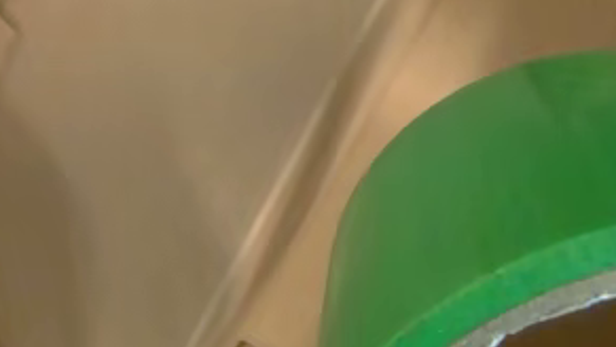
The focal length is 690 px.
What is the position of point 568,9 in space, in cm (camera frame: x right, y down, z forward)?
(8.9, -5.6, 23.0)

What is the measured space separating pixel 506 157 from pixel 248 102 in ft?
0.28

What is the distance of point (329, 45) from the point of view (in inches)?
5.96

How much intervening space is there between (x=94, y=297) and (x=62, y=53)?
7.0 centimetres

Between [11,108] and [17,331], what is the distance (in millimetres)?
66

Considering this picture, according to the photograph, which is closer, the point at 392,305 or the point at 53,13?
the point at 392,305

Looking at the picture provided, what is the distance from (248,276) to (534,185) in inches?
4.25

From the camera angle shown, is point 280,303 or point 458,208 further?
point 280,303

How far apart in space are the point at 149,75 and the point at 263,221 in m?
0.05

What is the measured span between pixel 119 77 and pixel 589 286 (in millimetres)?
148

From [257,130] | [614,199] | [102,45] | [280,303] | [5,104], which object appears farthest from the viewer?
[280,303]

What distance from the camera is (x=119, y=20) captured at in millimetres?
188

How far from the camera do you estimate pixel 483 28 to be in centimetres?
23.7

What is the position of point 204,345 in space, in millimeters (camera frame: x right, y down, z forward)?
(-26, 43, 176)

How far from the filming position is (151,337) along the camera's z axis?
17.4cm

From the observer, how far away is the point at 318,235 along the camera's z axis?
26.1 cm

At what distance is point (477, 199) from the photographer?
8.2 cm

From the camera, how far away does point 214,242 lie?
0.17 meters

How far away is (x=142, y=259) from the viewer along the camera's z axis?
0.581 feet

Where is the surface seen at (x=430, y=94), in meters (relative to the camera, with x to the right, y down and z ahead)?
(0.044, -0.029, 0.245)

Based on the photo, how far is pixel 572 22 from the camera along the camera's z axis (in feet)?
0.76

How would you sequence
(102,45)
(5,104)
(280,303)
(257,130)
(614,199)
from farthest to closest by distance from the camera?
(280,303) > (5,104) > (102,45) > (257,130) > (614,199)

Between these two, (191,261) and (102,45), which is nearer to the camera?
(191,261)
